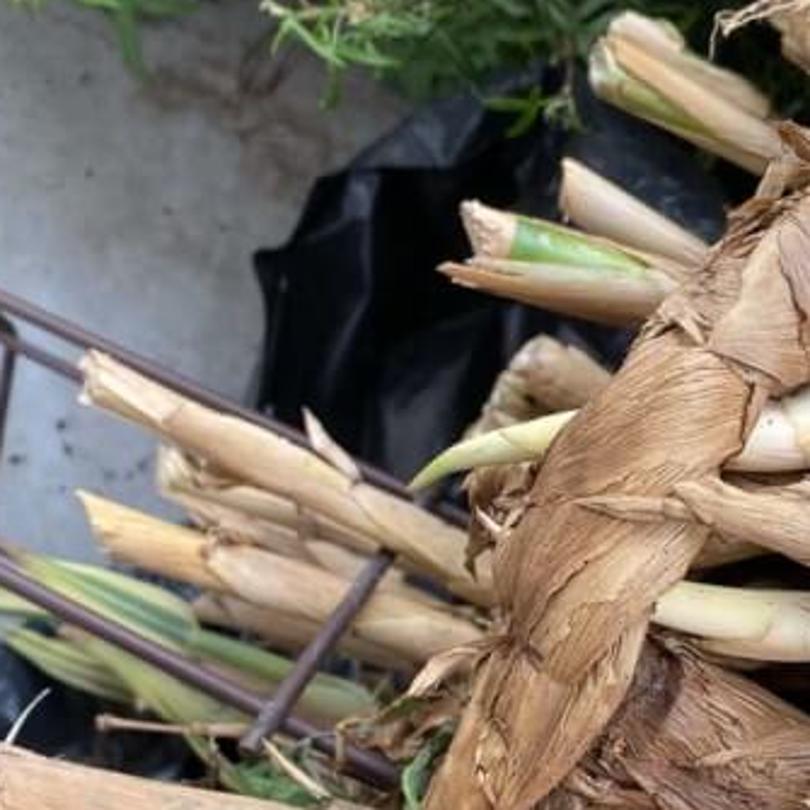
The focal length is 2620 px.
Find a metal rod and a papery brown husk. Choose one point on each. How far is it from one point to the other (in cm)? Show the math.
Metal rod: at (313, 656), depth ~ 77.5 cm
Papery brown husk: at (625, 443), depth ~ 60.8 cm
Offset in the image plane ~ 10.7 cm
Depth offset = 77.5 - 60.8 = 16.7 cm
Total distance = sqrt(offset in the image plane**2 + depth offset**2) = sqrt(10.7**2 + 16.7**2) = 19.8 cm
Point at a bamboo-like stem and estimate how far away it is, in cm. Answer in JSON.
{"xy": [762, 453], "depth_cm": 62.7}
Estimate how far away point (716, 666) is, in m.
0.64
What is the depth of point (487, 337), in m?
0.99
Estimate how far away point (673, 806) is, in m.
0.63
